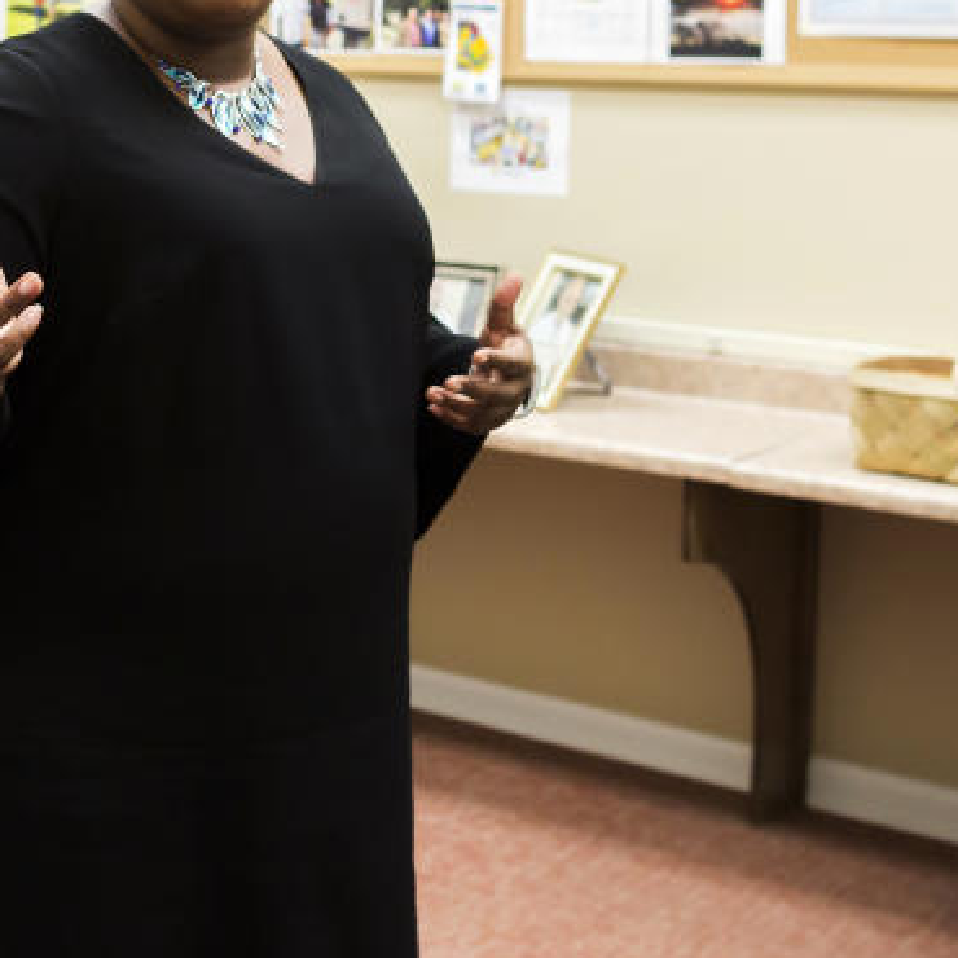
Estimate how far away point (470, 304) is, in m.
3.934
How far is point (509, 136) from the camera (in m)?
3.955
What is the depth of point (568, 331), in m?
3.734
